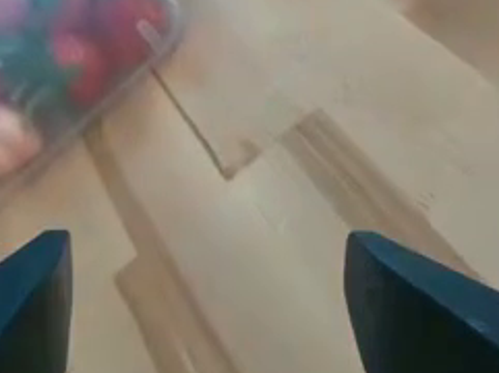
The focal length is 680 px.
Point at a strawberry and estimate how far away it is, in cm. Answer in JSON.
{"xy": [131, 11], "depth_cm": 28.7}
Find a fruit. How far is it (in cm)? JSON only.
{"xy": [79, 61], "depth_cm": 28.7}
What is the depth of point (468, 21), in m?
0.226
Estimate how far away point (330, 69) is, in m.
0.249
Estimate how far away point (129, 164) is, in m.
0.281
